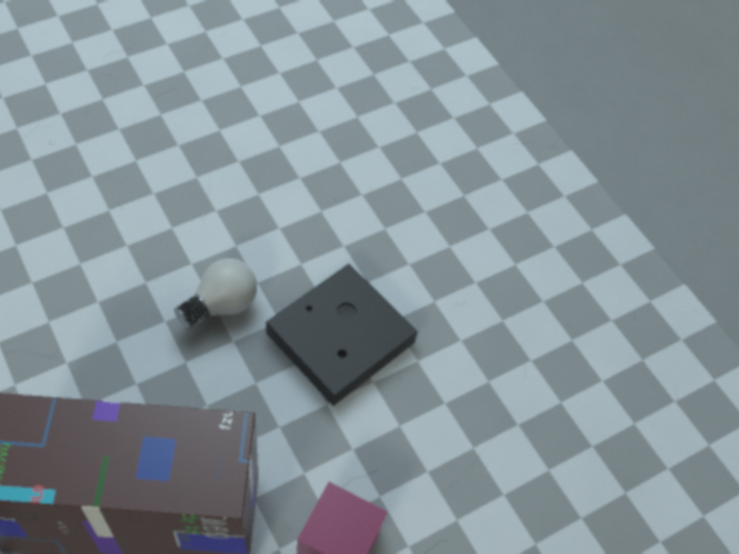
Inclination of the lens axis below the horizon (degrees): 58
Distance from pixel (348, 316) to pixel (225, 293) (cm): 8.2
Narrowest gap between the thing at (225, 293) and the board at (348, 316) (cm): 1.6
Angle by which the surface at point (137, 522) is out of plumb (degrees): 0
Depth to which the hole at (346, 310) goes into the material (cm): 0.3
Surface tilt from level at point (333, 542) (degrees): 0
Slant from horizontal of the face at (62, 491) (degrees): 0
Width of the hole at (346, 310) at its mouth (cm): 1.3
